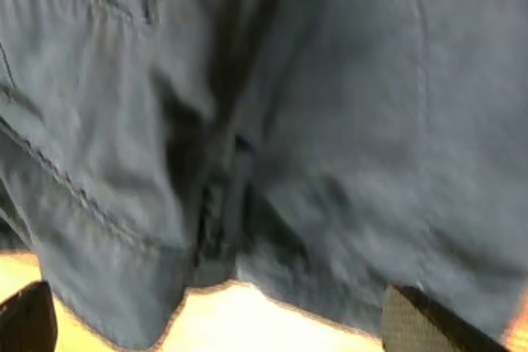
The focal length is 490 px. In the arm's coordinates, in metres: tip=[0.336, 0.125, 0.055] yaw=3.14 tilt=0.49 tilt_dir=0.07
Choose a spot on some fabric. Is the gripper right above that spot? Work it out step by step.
Fabric: pixel (287, 87)
Going straight down, the gripper lands at: (331, 162)
Error right in the picture ≈ -0.015 m
Error up in the picture ≈ 0.021 m
Picture right, in the arm's axes = (cos(yaw), sin(yaw)) = (cos(3.14), sin(3.14)) = (-1.000, 0.002)
Picture up, in the arm's axes = (-sin(yaw), cos(yaw)) = (-0.002, -1.000)
Move = error right · picture right + error up · picture up = -0.015 · (-1.000, 0.002) + 0.021 · (-0.002, -1.000) = (0.015, -0.021) m
Goal = tip + move = (0.336, 0.125) + (0.015, -0.021) = (0.351, 0.104) m
Length of the move = √(0.015² + (-0.021)²) = 0.026 m
Lined up (within 0.02 m)? 0.026 ≥ 0.02, so no
